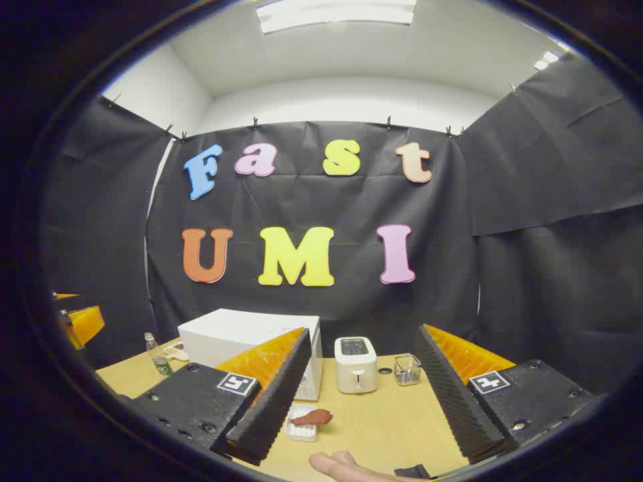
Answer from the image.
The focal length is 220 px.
[request] Depth estimate for the surface at (442, 268), please. (in inches) No need to be exact.
[reply] 36 inches
[request] The surface at (435, 134) vs the surface at (262, 323): is the first one farther from the camera? (Y/N)
[reply] Y
[request] Along the viewing direction, how far away is the surface at (254, 384) in inches? No need to be exact.
[reply] 3 inches
[request] How far is the surface at (508, 345) from me, looking through this camera in inches? No need to be exact.
[reply] 21 inches
[request] Report the depth value at the surface at (234, 272). (in inches) No need to be exact.
[reply] 39 inches
[request] Please verify whether the lens is less than 30 inches from the surface at (328, 205). (Y/N)
[reply] N
[request] How far is it from the surface at (435, 134) over to the surface at (234, 272) in inches? No need to be exact.
[reply] 57 inches
